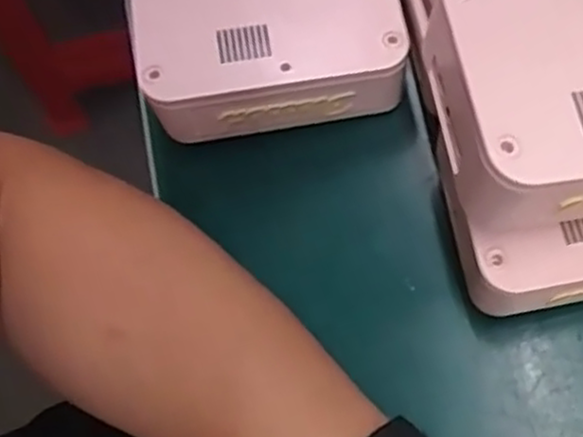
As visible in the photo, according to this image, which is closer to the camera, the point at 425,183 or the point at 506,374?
the point at 506,374

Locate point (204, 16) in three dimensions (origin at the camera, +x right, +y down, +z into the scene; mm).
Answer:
(-40, -97, 368)

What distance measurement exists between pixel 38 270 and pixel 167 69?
10.9cm

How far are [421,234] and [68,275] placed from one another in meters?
0.164

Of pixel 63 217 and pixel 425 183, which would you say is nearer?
pixel 63 217

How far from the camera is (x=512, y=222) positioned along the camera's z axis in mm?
273

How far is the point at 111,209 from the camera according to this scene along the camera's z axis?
339 millimetres

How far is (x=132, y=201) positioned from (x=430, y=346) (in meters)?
0.153

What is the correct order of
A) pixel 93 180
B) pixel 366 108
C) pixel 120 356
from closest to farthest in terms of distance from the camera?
1. pixel 120 356
2. pixel 93 180
3. pixel 366 108

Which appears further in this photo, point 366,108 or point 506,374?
point 366,108

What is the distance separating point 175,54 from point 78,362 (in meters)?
0.145

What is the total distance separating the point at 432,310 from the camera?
0.361 metres

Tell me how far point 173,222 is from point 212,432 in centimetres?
9.9

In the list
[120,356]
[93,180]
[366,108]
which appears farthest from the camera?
[366,108]

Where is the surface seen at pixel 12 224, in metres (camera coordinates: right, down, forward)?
(-0.108, 0.002, 0.324)

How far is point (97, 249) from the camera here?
0.327m

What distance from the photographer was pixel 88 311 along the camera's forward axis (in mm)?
314

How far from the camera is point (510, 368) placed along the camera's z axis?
335mm

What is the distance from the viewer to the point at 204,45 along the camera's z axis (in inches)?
14.28

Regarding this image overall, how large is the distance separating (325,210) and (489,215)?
0.135 meters

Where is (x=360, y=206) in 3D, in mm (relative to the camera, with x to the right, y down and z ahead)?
(37, -6, 391)

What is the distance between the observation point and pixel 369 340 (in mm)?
368

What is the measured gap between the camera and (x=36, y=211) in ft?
1.072
